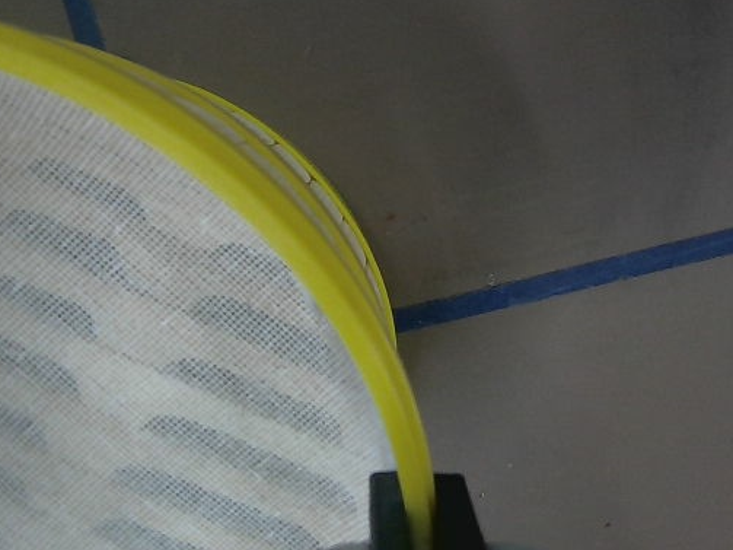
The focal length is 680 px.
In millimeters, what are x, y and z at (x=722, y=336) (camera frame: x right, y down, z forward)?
(140, 24, 266)

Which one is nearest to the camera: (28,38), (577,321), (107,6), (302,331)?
(28,38)

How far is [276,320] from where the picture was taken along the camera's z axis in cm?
15.1

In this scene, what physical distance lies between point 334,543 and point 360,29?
6.81 inches

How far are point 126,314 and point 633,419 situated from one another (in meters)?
0.207

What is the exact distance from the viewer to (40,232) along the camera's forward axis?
0.150 m

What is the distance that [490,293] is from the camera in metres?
0.264

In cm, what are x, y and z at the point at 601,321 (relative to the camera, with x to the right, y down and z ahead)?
(9.2, 1.8, 26.6)

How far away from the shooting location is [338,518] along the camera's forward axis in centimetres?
16.3

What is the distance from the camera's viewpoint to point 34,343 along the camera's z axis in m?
0.159

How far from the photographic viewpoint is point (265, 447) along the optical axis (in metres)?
0.162

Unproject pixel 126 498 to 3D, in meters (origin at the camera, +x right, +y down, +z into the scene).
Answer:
(-0.059, 0.055, 0.167)

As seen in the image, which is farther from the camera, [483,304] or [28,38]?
[483,304]

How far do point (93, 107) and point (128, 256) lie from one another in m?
0.042

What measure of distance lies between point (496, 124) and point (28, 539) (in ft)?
0.648

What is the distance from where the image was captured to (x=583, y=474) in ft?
0.919

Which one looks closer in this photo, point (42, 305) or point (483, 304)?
point (42, 305)

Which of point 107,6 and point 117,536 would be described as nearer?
point 117,536

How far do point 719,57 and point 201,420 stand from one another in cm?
21.9

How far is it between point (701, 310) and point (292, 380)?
184 mm

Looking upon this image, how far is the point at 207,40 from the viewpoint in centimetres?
24.6

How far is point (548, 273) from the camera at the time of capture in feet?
0.860

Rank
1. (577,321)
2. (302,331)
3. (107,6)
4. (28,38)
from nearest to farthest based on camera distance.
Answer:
(28,38) → (302,331) → (107,6) → (577,321)
